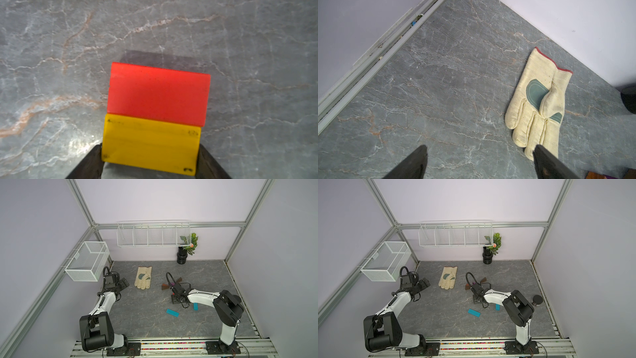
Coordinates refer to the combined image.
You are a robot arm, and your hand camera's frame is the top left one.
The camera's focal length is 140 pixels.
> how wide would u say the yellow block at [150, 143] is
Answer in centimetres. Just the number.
2.8
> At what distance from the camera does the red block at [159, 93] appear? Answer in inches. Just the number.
3.2
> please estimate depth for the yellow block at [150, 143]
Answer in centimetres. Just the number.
8.2
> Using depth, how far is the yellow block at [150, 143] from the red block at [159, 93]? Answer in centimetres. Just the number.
2.8
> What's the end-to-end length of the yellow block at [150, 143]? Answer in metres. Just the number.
0.057
